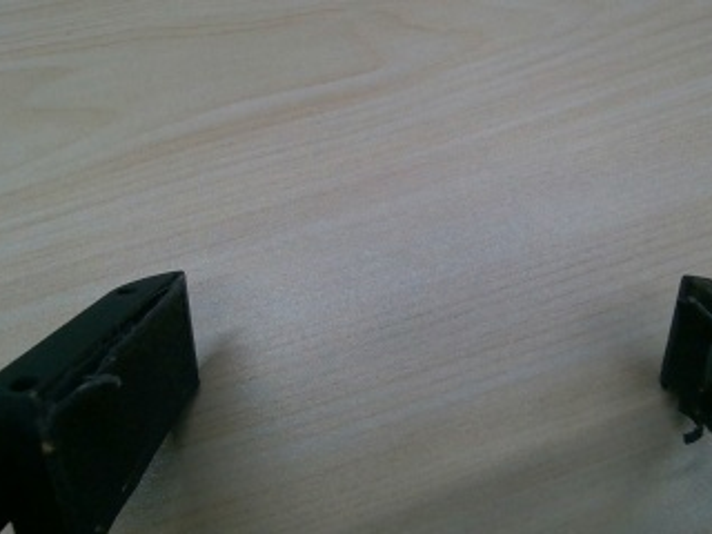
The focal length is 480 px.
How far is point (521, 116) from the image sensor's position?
0.132 meters

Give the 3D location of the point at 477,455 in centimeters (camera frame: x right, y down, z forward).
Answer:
(2.5, 3.8, 9.6)

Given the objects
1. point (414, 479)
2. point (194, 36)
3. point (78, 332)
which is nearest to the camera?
point (78, 332)

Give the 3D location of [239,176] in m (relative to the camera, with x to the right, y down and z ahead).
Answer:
(-0.030, -0.024, 0.129)

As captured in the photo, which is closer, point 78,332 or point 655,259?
point 78,332

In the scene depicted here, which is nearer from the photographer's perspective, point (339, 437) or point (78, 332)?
point (78, 332)

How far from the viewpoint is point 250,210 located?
0.408 feet

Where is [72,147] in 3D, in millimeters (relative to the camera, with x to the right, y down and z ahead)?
(-77, -33, 137)

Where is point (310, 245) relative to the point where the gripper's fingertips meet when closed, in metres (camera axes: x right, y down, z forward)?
(-0.028, -0.013, 0.006)

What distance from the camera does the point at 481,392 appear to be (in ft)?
0.333

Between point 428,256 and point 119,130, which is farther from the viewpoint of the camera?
point 119,130

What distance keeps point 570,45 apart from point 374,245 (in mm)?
88

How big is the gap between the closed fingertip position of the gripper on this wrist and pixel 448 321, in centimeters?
0.8

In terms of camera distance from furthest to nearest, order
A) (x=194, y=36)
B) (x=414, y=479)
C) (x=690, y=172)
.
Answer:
(x=194, y=36)
(x=690, y=172)
(x=414, y=479)

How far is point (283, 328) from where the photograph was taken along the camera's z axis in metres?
0.111

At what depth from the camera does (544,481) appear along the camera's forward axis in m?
0.094

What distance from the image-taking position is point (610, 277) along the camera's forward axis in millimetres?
109

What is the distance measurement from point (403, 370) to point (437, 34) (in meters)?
0.105

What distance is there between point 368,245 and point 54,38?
124 mm

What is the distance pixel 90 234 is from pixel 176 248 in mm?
23

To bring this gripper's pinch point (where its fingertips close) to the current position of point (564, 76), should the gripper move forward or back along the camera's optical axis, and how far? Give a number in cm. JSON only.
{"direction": "forward", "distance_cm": 2.3}

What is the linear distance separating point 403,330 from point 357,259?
0.021m

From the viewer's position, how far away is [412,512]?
3.67 inches

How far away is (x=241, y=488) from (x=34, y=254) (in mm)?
77

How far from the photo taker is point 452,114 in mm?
134

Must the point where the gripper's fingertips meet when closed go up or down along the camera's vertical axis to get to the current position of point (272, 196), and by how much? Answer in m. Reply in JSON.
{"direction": "up", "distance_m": 0.026}

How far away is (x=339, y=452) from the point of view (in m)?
0.099
